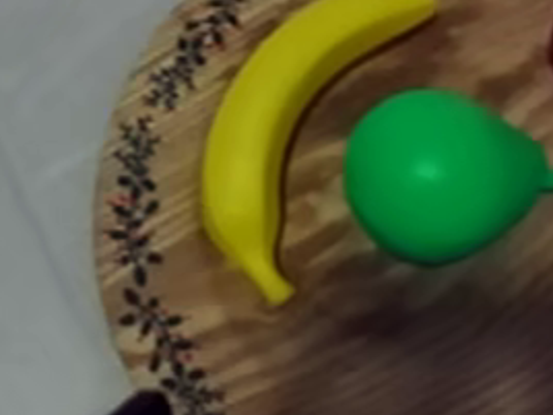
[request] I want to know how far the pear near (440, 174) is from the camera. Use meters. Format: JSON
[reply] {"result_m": 0.272}
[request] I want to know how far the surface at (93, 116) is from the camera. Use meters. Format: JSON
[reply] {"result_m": 0.380}
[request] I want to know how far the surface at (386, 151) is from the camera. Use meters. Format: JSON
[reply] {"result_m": 0.278}
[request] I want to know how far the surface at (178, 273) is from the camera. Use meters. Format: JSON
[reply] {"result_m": 0.336}
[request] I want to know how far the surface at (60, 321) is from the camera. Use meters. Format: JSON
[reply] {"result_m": 0.352}
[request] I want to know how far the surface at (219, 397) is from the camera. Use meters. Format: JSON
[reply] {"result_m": 0.315}
